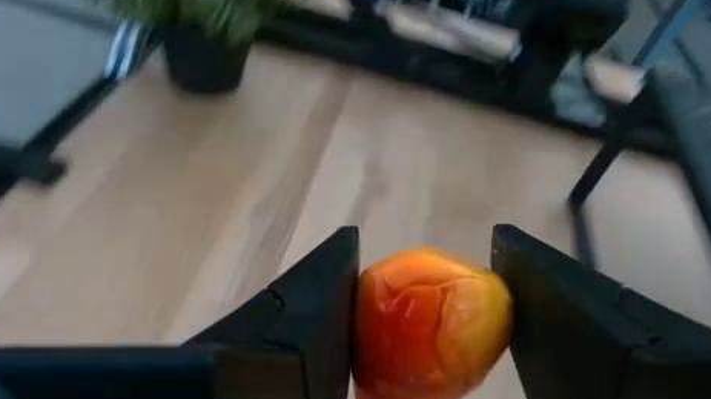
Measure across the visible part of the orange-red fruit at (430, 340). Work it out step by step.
Real size ~ 2.7 cm
Edge pixels: (353, 340), (507, 340)
Size in pixels = 507 - 353 = 154 px
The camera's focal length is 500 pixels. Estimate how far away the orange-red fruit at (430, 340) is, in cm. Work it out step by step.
Depth = focal length * real size / size in pixels = 500 * 2.7 / 154 = 8.8 cm
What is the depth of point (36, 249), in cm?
29.7
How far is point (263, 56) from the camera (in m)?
0.49
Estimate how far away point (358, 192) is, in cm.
39.1
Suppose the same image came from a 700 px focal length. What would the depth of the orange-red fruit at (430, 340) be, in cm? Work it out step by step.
Depth = focal length * real size / size in pixels = 700 * 2.7 / 154 = 12.3 cm
